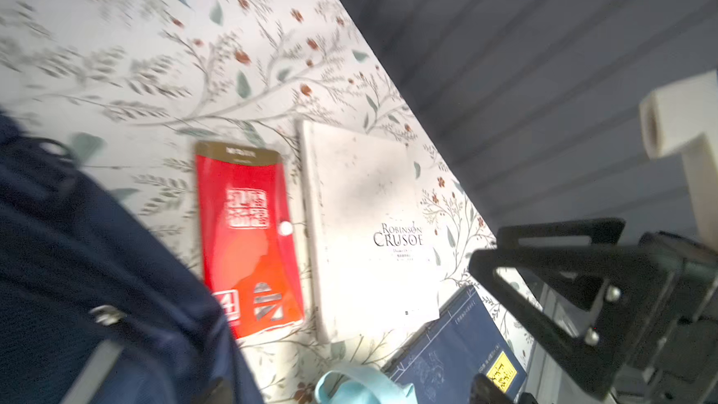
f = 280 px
In a top-to-bottom list of what's in the photo, would the yellow label seen at [502, 372] be placed ahead of the red packet seen at [250, 267]?
no
Which word wrongly describes where the red packet seen at [250, 267] is relative to the white book seen at [373, 267], left or right?
right
Would the red packet seen at [250, 267] need a longer hook than the yellow label seen at [502, 372] to pull it in to the camera?
no
Switching sharp focus from the yellow label seen at [502, 372] to the red packet seen at [250, 267], should the focus distance move nearer or farther?
nearer
Sharing only one half of the picture, right or left, which half would mostly leave out the red packet seen at [250, 267]?
right
Treated as a south-up map, would the yellow label seen at [502, 372] lie to the north of the red packet seen at [250, 267]?
yes
